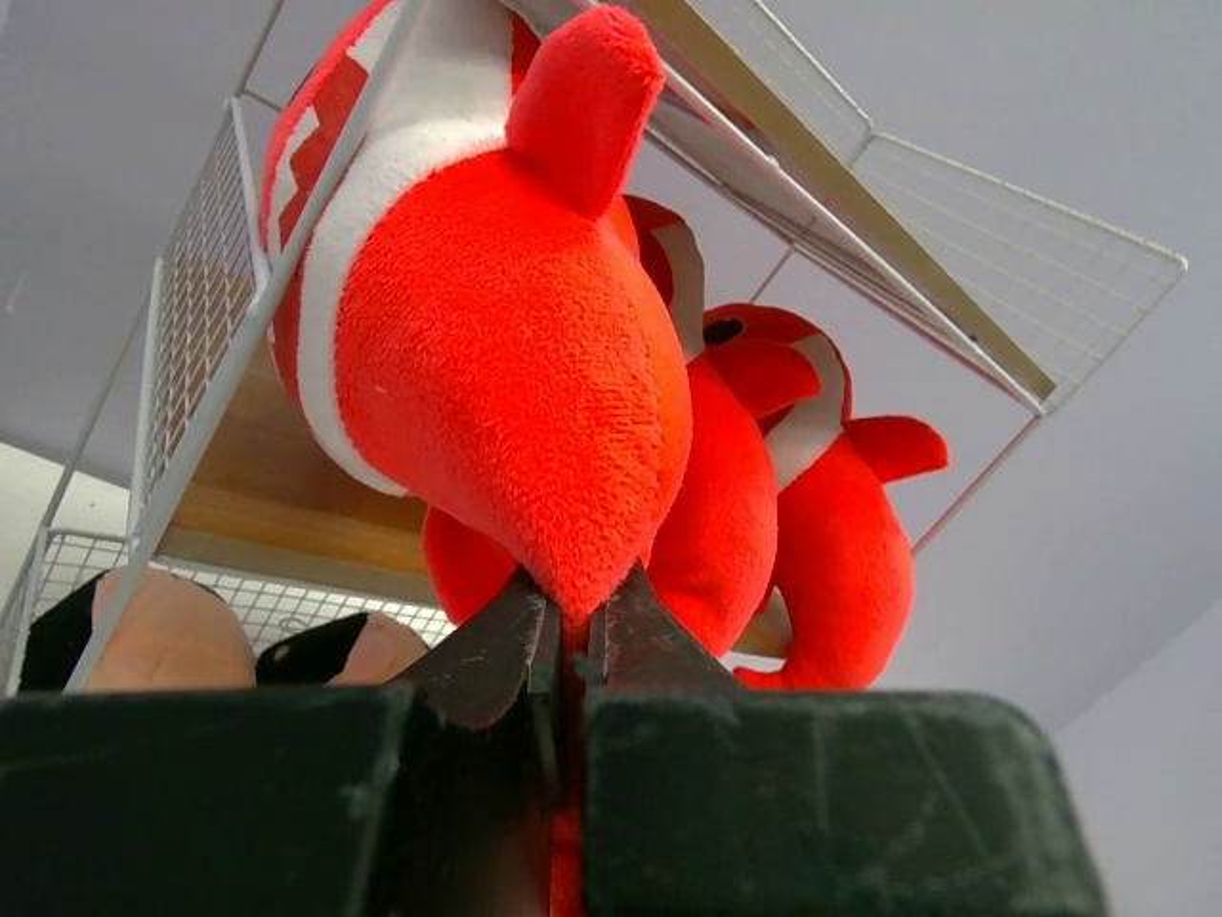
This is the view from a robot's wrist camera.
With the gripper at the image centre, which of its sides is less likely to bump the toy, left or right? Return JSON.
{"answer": "left"}
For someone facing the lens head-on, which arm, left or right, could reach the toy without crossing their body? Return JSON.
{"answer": "left"}
